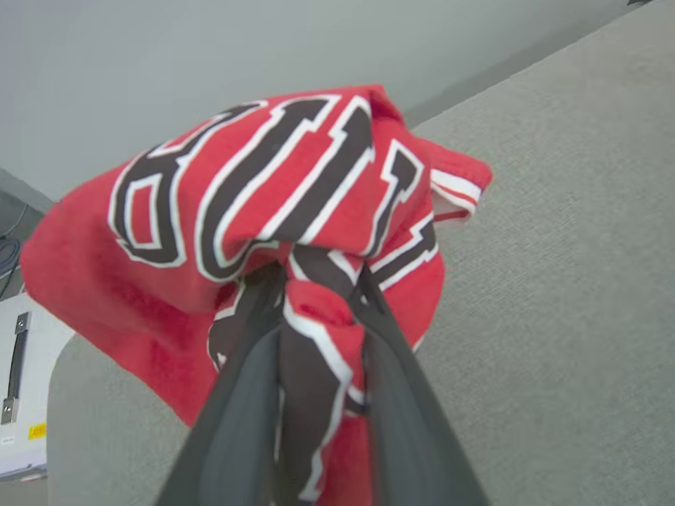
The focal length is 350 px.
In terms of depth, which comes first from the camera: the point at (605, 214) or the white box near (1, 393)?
point at (605, 214)

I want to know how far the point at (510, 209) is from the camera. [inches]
12.3

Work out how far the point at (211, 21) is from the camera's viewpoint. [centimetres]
37.4

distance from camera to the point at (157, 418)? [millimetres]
288

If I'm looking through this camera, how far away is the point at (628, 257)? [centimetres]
27.6

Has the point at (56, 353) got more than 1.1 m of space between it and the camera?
nope

